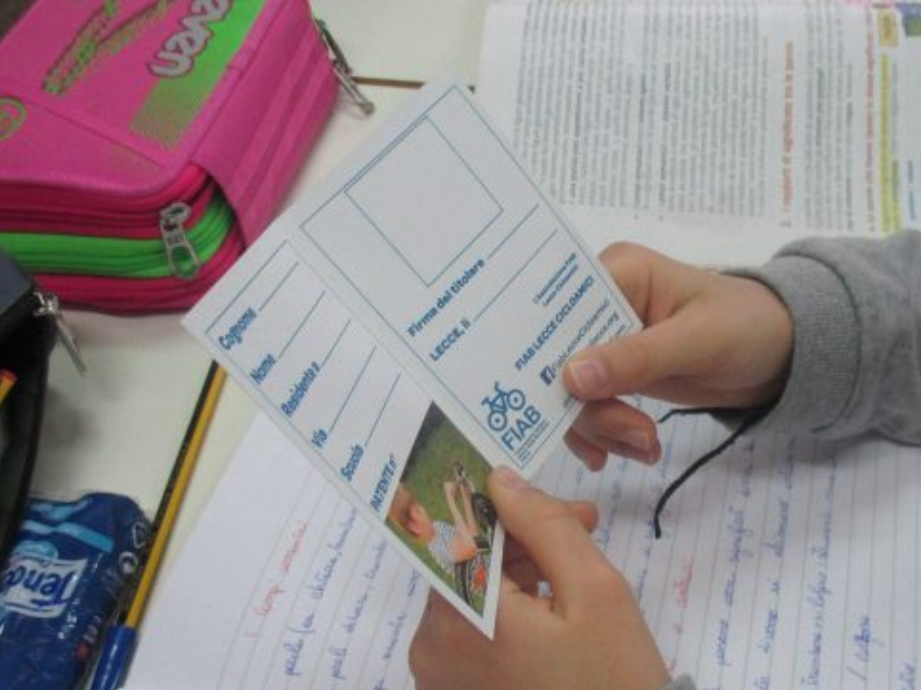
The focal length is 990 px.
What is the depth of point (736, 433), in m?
0.517
